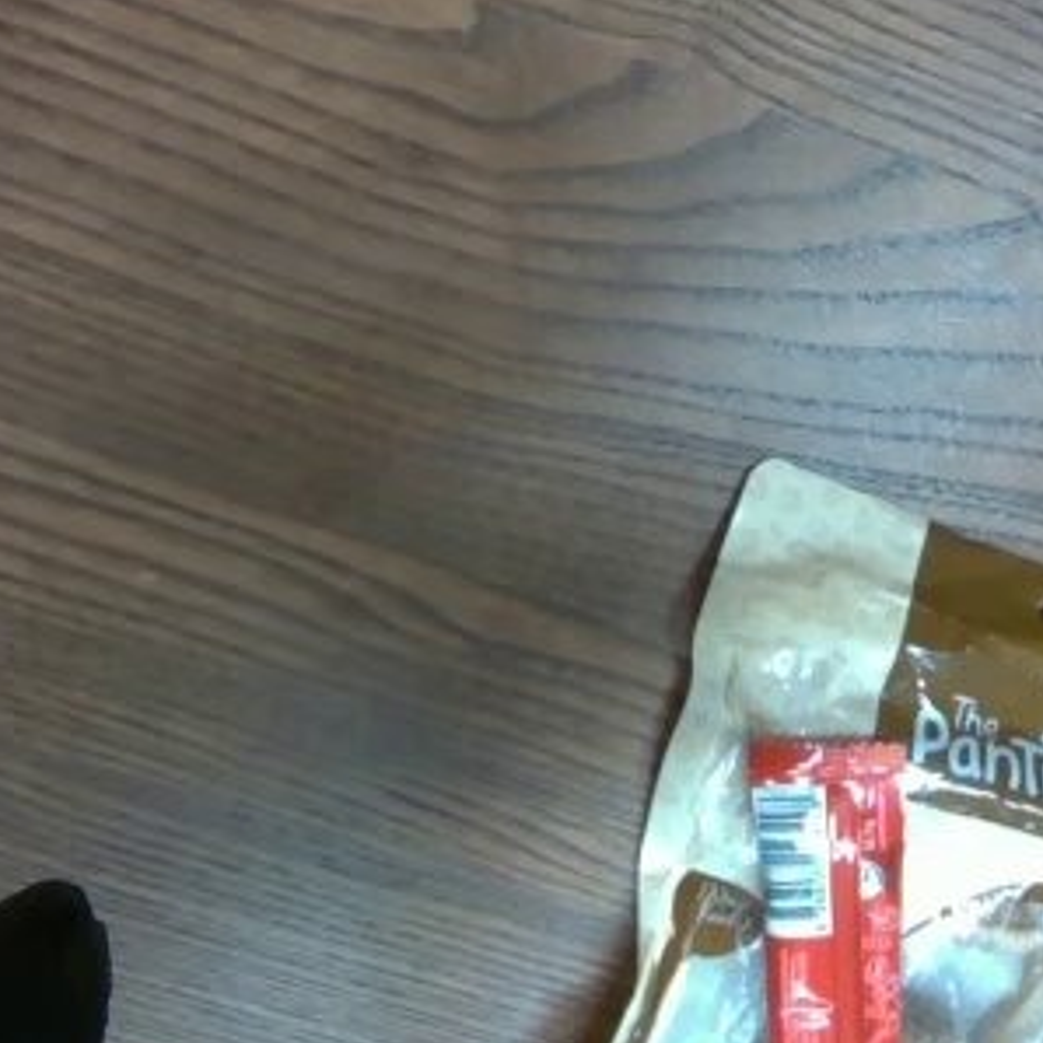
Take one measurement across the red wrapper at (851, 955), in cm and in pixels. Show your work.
Real size ≈ 2.9 cm
Edges: (768, 955), (901, 955)
Size in pixels = 901 - 768 = 133 px
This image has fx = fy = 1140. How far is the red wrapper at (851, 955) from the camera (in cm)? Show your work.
Distance = focal length · real size / size in pixels = 1140 · 2.9 / 133 = 24.9 cm
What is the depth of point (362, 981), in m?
0.28
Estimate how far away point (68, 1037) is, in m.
0.09
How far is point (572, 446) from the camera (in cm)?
26.1
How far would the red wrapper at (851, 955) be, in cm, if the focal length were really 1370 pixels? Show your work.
Distance = focal length · real size / size in pixels = 1370 · 2.9 / 133 = 29.9 cm
